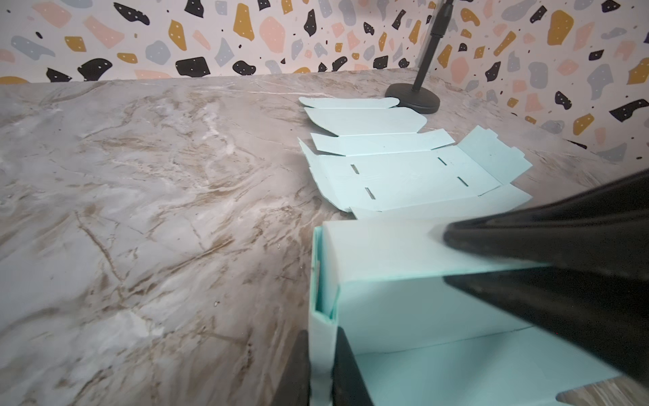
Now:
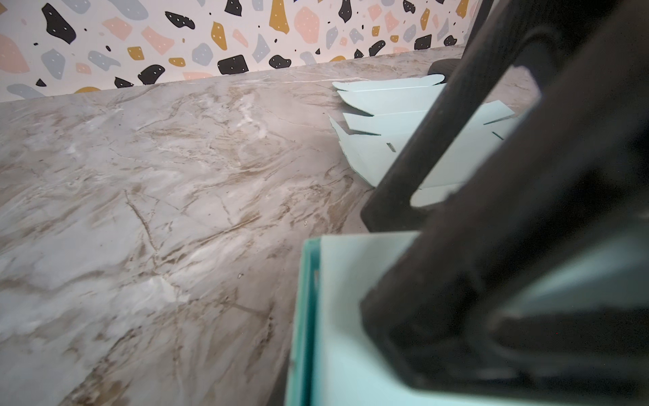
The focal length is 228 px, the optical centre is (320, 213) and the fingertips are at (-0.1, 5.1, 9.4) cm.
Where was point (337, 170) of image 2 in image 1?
[306, 190]
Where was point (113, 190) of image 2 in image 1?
[60, 211]
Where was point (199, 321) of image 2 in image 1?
[176, 354]
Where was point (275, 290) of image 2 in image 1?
[253, 315]
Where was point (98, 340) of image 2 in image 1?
[60, 387]
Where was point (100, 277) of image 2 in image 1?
[54, 315]
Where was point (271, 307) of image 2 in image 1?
[249, 333]
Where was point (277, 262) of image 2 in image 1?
[253, 287]
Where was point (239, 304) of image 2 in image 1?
[217, 333]
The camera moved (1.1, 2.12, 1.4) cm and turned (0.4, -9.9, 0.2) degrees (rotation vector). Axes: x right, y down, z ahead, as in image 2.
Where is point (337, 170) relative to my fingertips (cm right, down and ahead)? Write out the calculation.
In image 1: (306, 190)
Lens distortion: small
Without the rotation = (306, 190) rotated by (-0.4, 9.9, -0.2) degrees = (345, 191)
Shift in y = 191 − 170 = 21 px
Pixels from centre = 191 − 213 = -22 px
Depth = (focal length × move down − pixels from centre × move ahead) ÷ shift = (228 × 2.12 − (-22) × 1.4) ÷ 21 = (483.36 − (-30.8)) ÷ 21 = 514.16 ÷ 21 = 24.5 cm
Right of the camera ≈ 1.8 cm
Down from the camera ≈ -4.3 cm
Offset = (right, down, depth) − fingertips = (1.8, -4.3, 24.5) − (-0.1, 5.1, 9.4) = (1.9, -9.4, 15.1) cm
Would closing now pinch that exact spot? no
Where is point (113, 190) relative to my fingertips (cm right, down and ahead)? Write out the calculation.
In image 1: (60, 211)
Lens distortion: small, but non-square pixels can throw off triangulation
Depth ≈ 22.0 cm
Right of the camera = (x − centre x) × depth ÷ focal length = (113 − 320) × 22.0 ÷ 228 = -20.0 cm
Down from the camera = (y − centre y) × depth ÷ focal length = (190 − 213) × 22.0 ÷ 228 = -2.2 cm
Offset = (right, down, depth) − fingertips = (-20.0, -2.2, 22.0) − (-0.1, 5.1, 9.4) = (-19.9, -7.3, 12.6) cm
Would closing now pinch that exact spot? no
